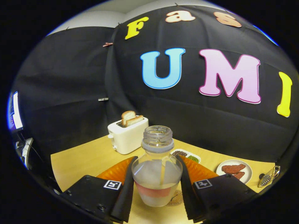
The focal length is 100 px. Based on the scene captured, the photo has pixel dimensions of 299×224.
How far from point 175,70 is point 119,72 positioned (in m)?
0.57

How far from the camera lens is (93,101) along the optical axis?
39.33 inches

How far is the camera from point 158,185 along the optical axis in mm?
78

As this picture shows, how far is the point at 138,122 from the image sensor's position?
50.8 centimetres

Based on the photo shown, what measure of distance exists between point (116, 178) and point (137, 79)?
759 millimetres

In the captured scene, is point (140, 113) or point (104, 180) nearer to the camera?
point (104, 180)

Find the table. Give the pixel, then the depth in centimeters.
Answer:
(81, 162), 37.4 centimeters

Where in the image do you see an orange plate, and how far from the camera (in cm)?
[118, 171], 9.4 cm

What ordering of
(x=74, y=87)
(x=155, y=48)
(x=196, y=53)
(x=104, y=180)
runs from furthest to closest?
(x=74, y=87)
(x=155, y=48)
(x=196, y=53)
(x=104, y=180)

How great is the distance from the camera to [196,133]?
543 mm

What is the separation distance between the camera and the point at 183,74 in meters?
0.51

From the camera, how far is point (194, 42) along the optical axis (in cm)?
41.0

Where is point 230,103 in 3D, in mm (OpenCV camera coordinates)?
(398, -57, 390)

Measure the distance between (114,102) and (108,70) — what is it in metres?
0.43

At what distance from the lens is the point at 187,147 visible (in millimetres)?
515

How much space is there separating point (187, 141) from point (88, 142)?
26.07 inches

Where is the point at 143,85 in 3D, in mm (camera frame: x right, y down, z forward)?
(-44, -223, 715)

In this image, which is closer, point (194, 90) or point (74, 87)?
point (194, 90)

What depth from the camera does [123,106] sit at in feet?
3.17

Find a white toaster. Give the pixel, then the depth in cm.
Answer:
[127, 136], 45.5 cm

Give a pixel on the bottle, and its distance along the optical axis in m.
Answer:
(156, 174), 0.084 m

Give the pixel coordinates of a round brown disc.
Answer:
[175, 198]
